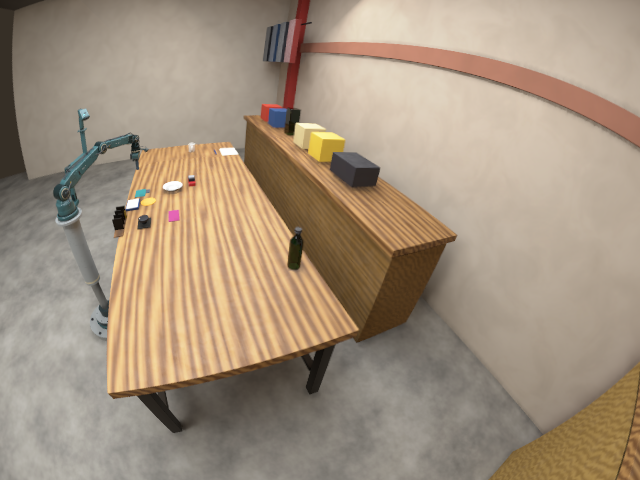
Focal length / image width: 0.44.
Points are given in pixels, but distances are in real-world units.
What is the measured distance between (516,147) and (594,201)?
2.024 feet

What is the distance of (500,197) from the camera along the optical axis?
1593 millimetres

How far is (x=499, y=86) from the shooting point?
1390 mm

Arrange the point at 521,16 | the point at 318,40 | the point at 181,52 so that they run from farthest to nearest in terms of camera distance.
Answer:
the point at 181,52 > the point at 318,40 > the point at 521,16

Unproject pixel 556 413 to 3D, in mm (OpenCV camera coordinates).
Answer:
(1683, 1235, 1189)

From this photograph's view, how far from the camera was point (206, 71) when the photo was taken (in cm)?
387.8

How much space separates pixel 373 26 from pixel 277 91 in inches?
111.82

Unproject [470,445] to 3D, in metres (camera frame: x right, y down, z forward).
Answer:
(0.973, 1.328, 1.269)

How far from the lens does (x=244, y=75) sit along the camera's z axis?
422.9cm

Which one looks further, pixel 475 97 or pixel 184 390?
pixel 475 97

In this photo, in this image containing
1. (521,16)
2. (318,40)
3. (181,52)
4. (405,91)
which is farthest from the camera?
(181,52)

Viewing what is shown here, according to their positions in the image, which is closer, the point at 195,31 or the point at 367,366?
the point at 367,366

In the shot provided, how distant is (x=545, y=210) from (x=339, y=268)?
1.459 m

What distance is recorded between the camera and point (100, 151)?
1.212 m

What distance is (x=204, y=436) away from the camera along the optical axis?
3.869ft

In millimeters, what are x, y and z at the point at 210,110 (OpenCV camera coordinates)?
(-1950, -2307, 4334)

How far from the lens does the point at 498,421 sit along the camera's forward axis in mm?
1400

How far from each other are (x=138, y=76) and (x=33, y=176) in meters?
2.769

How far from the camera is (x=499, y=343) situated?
1691 mm

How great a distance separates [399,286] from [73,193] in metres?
2.150

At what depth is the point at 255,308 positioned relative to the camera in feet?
3.626

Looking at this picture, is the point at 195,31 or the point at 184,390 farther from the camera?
the point at 195,31

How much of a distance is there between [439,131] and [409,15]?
1.169m
